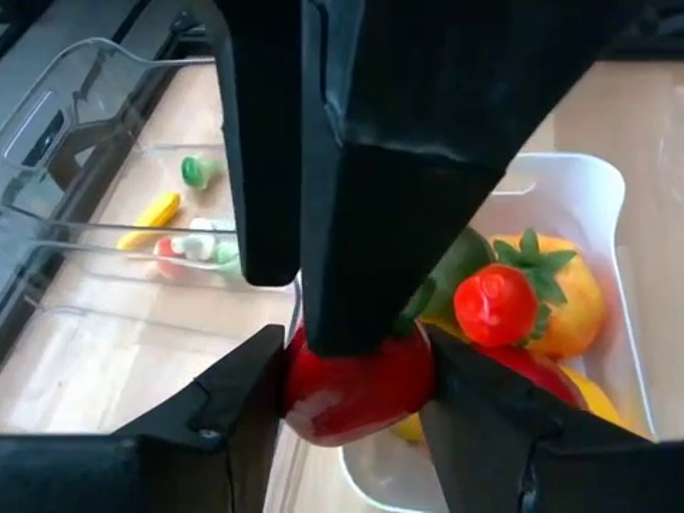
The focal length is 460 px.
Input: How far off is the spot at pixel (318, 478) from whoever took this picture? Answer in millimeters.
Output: The spot at pixel (318, 478) lies at roughly 262 mm from the camera.
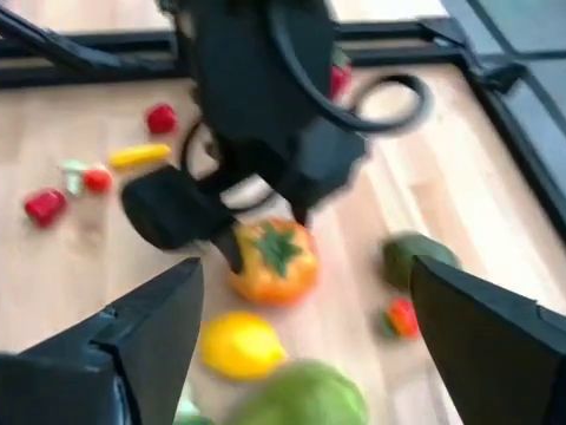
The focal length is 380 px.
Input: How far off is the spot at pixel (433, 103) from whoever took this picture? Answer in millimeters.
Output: The spot at pixel (433, 103) lies at roughly 518 mm from the camera.
